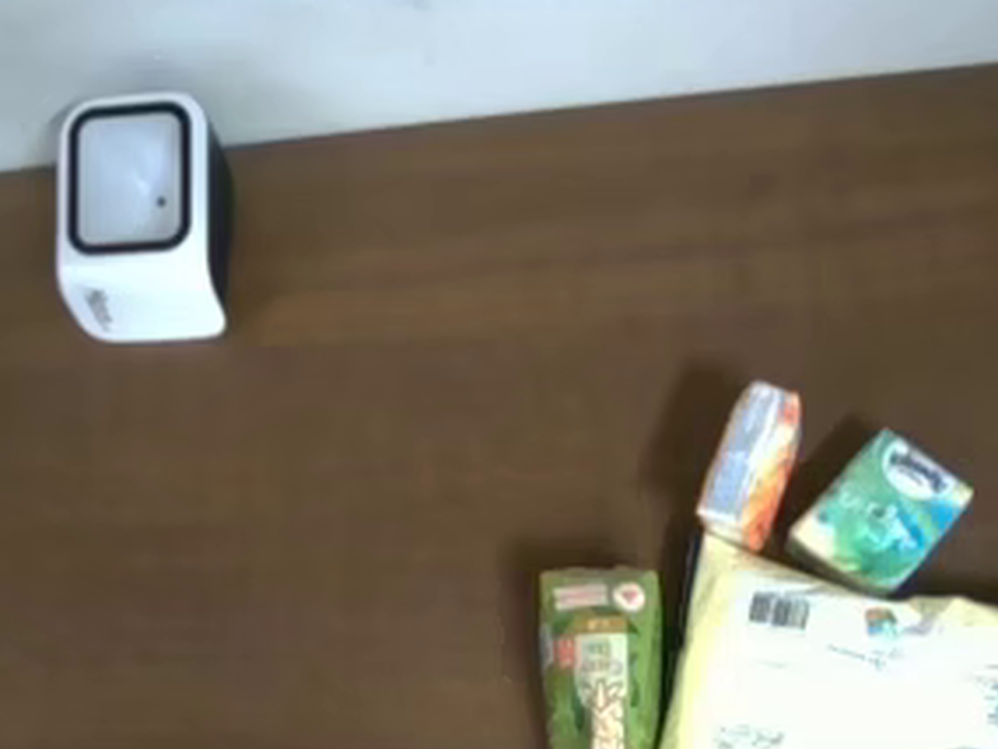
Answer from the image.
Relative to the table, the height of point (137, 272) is 2.4 in.
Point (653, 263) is 0.0 in above the table.
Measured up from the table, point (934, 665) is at 1.9 in.
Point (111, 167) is 3.1 in above the table.
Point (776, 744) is 1.9 in above the table.
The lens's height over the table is 22.5 in.
